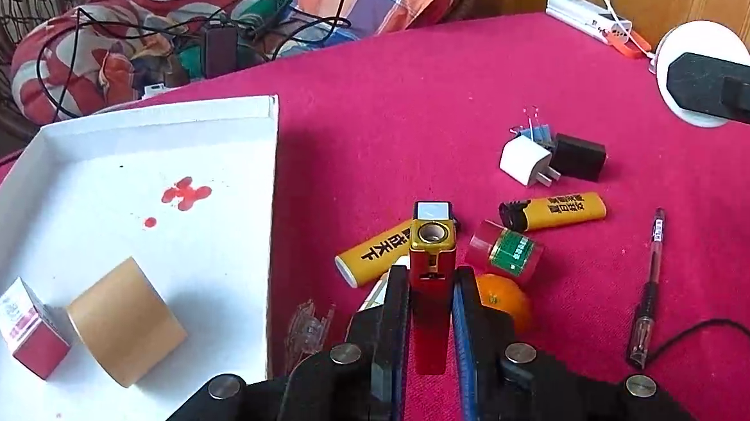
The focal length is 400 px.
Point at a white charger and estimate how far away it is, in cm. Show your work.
Pixel: (525, 161)
Opposite edges: (516, 181), (539, 144)
Apparent span = sqrt((539 - 516)**2 + (181 - 144)**2) = 44 px
Real span ~ 3.2 cm
Depth = focal length * real span / apparent span = 400 * 3.2 / 44 = 29.1 cm
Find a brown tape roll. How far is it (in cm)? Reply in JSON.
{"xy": [126, 330], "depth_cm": 13.3}
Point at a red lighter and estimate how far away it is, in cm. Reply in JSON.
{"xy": [430, 279], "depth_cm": 10.6}
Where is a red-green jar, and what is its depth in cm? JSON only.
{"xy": [506, 253], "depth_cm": 21.3}
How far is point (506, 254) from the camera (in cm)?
21.3
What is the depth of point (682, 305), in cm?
21.7
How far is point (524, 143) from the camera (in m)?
0.292
